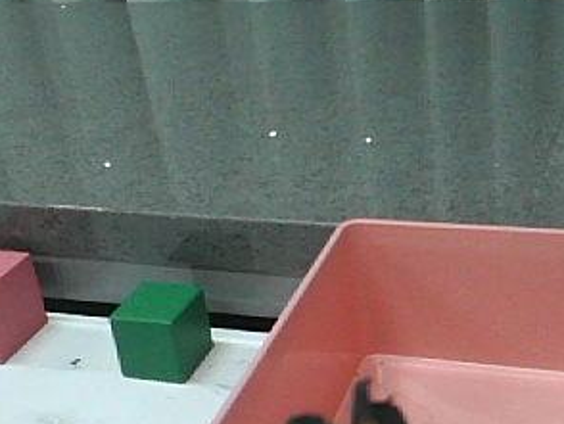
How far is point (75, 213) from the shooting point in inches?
27.63

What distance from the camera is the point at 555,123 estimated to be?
2.485 feet

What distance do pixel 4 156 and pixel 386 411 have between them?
2.469 feet

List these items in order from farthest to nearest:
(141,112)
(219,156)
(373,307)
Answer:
(141,112), (219,156), (373,307)

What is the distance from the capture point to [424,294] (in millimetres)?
608

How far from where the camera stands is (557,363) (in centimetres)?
59.7

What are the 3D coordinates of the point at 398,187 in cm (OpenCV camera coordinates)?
(8.3, -1.8, 67.4)

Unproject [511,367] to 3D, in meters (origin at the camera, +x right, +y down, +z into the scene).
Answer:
(0.150, 0.102, 0.610)

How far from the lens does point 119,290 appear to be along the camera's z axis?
2.376 feet

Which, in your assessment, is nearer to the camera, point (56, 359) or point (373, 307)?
point (373, 307)

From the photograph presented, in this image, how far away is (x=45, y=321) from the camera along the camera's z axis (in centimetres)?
74.1

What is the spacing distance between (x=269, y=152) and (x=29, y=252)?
201mm

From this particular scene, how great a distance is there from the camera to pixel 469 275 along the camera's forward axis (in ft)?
1.939

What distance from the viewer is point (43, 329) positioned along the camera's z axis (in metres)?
0.734

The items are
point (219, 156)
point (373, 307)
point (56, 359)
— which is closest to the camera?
point (373, 307)

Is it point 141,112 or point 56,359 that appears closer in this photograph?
point 56,359

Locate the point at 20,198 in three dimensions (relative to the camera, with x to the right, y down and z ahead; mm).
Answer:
(-198, -10, 729)

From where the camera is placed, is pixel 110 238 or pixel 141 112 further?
pixel 141 112

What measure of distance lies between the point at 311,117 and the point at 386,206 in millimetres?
206

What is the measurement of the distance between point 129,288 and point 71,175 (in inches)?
4.25

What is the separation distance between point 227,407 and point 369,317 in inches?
7.91

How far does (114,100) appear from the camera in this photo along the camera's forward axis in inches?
36.55

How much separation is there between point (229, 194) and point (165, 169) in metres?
0.080
